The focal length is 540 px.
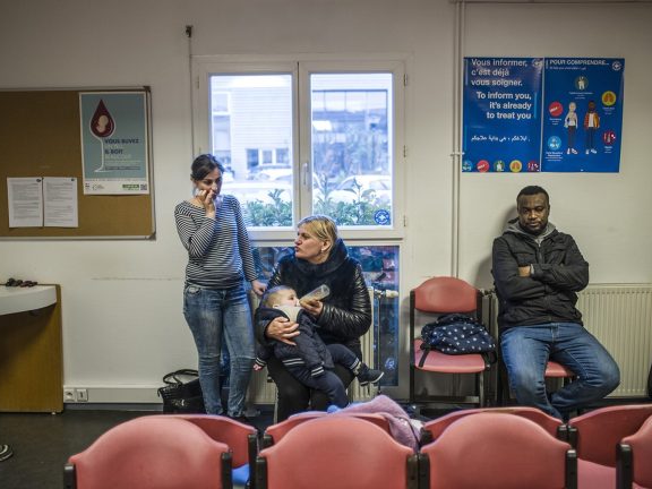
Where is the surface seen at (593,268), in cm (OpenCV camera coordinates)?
(179, 16, 359)

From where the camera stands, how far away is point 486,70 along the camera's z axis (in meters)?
3.47

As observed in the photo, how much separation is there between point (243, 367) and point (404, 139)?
5.79ft

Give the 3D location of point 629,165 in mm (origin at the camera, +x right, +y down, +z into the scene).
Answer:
(2001, -518, 3533)

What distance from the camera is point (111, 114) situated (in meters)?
3.57

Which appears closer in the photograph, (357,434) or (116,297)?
(357,434)

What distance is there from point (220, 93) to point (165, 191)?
74cm

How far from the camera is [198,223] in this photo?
3.11m

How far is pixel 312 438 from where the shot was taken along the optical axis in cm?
162

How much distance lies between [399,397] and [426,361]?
25.8 inches

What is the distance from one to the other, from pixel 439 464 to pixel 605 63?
2962 millimetres

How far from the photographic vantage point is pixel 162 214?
3626mm

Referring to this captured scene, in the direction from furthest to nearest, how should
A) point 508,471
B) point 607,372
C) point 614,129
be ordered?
point 614,129, point 607,372, point 508,471

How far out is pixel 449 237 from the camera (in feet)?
11.8

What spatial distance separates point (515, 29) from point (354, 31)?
40.7 inches

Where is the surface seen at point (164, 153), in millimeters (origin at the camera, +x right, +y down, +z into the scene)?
(-1063, -601, 3593)

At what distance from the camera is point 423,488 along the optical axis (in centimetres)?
163

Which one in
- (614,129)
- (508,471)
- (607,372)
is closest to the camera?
(508,471)

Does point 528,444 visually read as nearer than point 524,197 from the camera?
Yes

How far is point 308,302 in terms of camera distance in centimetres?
269

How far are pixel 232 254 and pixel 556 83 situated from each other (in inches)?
91.7

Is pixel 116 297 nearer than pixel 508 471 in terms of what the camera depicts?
No

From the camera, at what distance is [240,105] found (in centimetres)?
357
